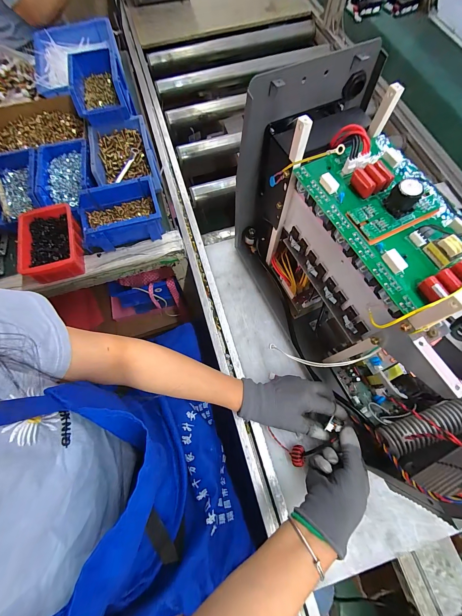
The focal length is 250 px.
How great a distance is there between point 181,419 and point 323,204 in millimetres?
445

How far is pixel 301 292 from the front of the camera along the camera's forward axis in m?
0.47

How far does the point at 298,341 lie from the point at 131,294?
18.08 inches

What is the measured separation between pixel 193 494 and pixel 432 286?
49.1 centimetres

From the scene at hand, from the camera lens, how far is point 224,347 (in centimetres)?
48.9

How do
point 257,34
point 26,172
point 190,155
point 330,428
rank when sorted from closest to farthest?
point 330,428 < point 26,172 < point 190,155 < point 257,34

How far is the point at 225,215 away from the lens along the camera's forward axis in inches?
26.48

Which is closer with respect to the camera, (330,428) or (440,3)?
(330,428)

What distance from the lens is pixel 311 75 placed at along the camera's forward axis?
11.33 inches

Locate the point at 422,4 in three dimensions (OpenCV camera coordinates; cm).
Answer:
(61.3, -97.4, 81.6)

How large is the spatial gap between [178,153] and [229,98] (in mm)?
245

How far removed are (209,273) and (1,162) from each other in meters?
0.51

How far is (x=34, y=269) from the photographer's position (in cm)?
45.2

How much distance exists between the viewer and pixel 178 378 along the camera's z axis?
1.226 ft

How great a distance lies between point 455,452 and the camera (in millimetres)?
321

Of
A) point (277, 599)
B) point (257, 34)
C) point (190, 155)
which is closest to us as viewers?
point (277, 599)

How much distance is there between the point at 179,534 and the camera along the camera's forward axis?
428 millimetres

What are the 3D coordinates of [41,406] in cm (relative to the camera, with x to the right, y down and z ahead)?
(-16.6, 8.7, 22.3)

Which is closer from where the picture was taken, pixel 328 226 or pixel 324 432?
pixel 328 226

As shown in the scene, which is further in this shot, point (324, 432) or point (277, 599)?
point (324, 432)

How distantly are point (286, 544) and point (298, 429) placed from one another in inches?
5.05

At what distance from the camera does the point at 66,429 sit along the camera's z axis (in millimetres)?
245

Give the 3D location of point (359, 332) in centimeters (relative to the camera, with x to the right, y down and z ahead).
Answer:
(16.5, 3.1, 32.8)
